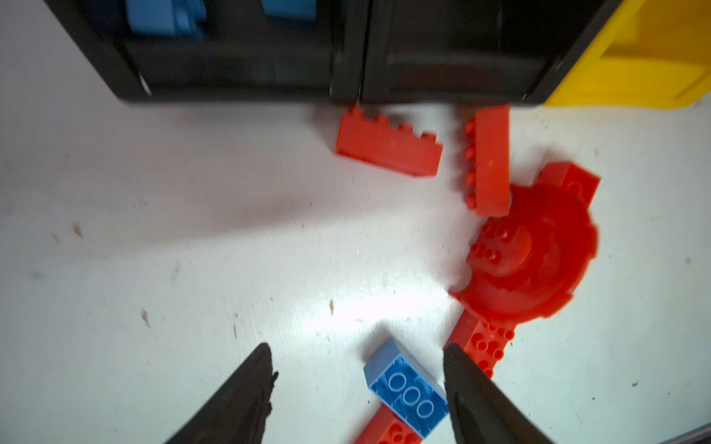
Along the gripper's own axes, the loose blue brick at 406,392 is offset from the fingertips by 3.6 centimeters to the right, 10.0 centimeters down and 4.6 centimeters forward.
